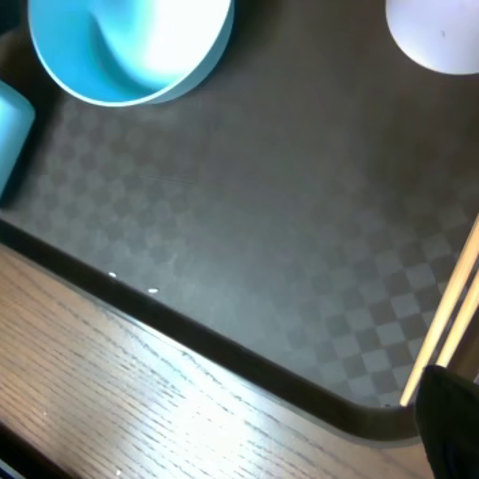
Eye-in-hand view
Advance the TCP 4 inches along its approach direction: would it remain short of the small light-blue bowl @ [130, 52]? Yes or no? Yes
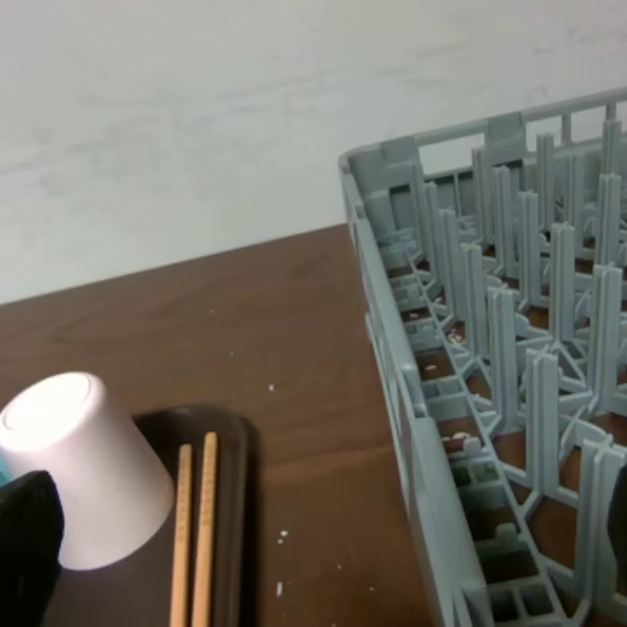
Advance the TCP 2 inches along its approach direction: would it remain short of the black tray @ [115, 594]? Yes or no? Yes
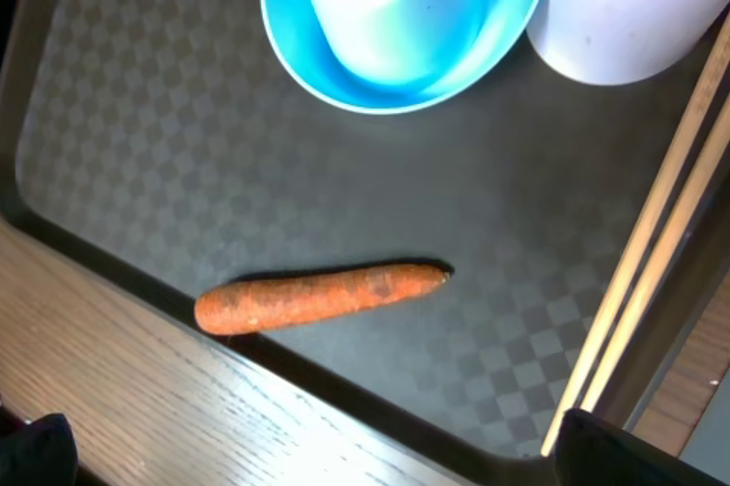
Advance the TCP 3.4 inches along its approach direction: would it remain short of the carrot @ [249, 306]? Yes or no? Yes
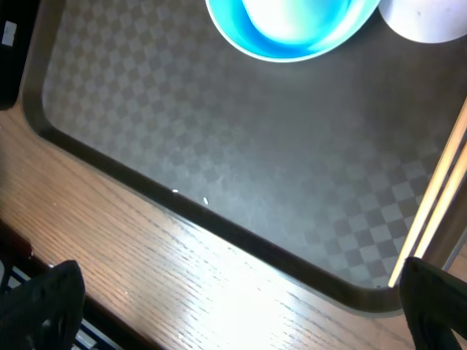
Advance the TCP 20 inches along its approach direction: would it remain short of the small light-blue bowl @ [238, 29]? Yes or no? No
